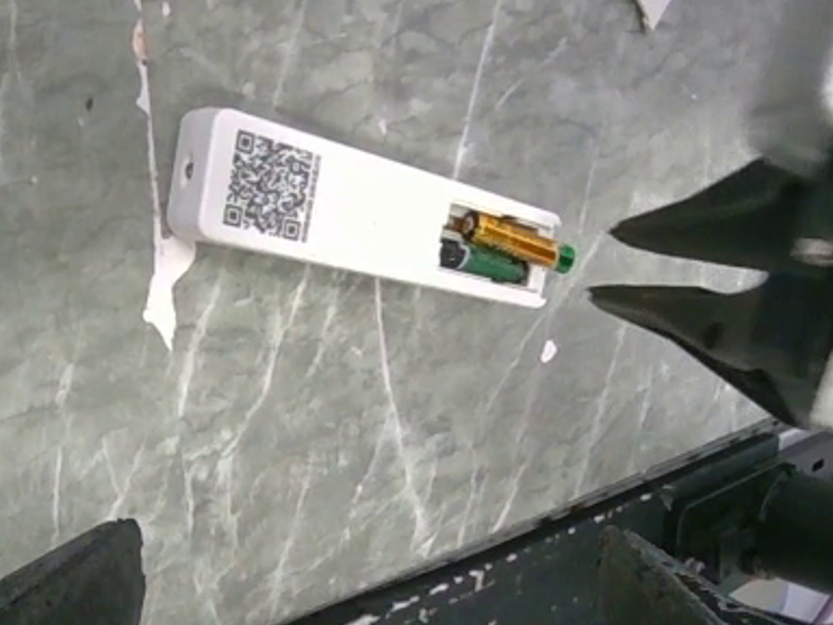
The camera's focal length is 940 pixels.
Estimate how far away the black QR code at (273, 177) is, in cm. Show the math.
Actual span ≈ 2.5 cm
Edges: (263, 233), (280, 141)
Apparent span = √((280 − 263)² + (233 − 141)²) = 94 px
Distance = focal length × actual span / apparent span = 940 × 2.5 / 94 = 25.0 cm
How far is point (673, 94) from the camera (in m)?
0.41
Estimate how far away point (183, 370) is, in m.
0.28
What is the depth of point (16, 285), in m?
0.24
